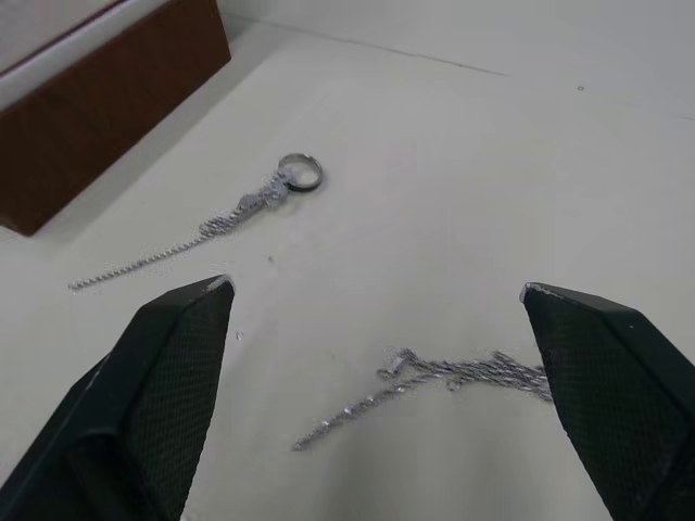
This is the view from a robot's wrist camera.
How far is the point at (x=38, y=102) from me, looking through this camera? 0.181 m
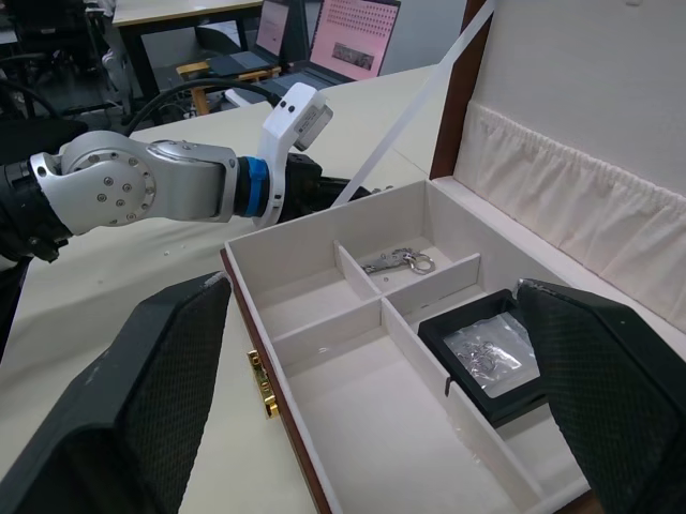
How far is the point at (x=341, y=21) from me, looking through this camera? 1.117 m
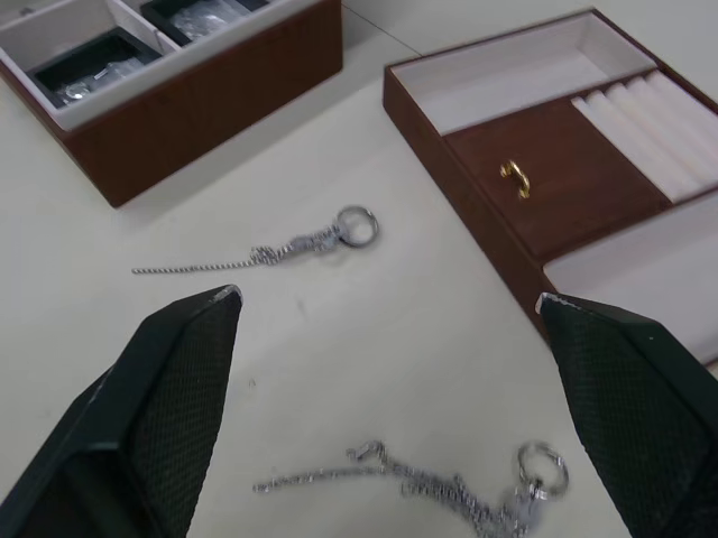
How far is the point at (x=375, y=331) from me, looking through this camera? 0.197 m
